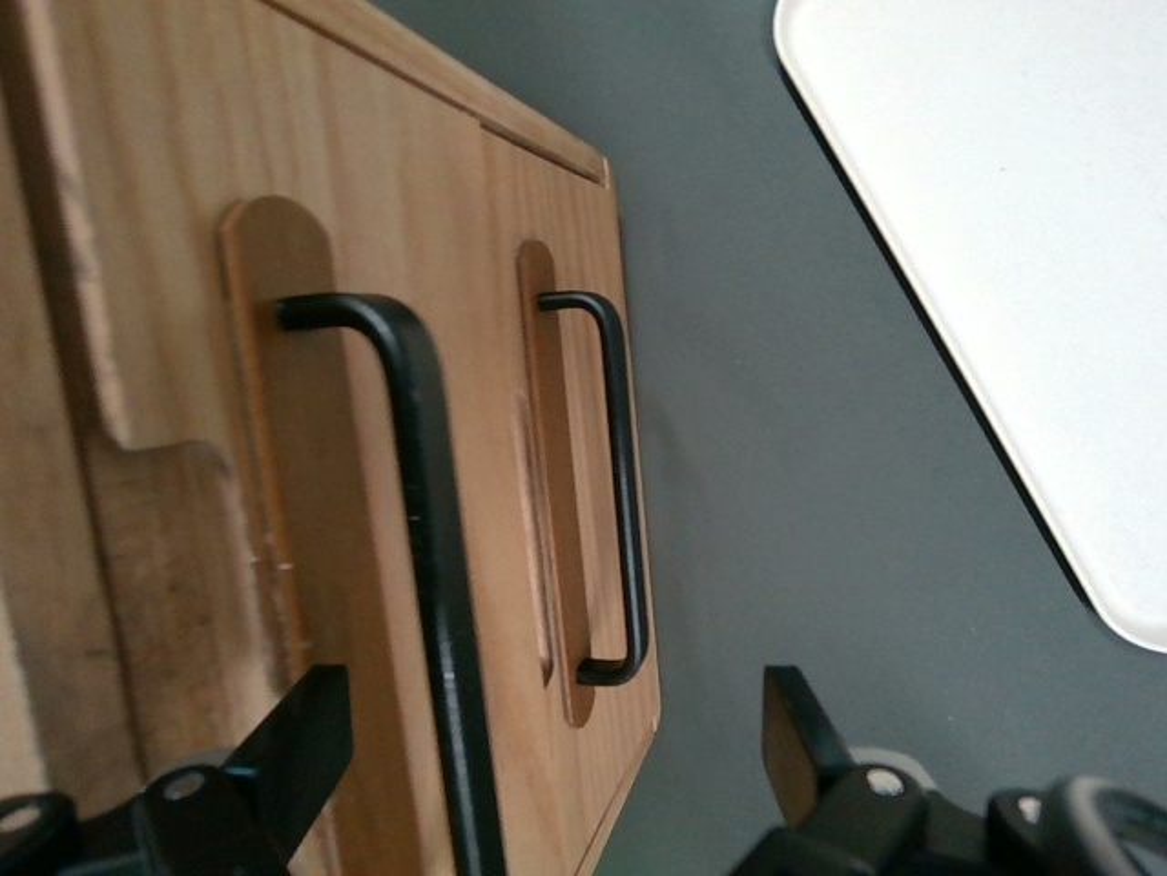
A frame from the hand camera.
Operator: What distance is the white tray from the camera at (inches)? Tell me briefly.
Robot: Approximately 13.0in.
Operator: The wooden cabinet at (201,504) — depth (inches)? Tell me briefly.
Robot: Somewhere near 5.2in.
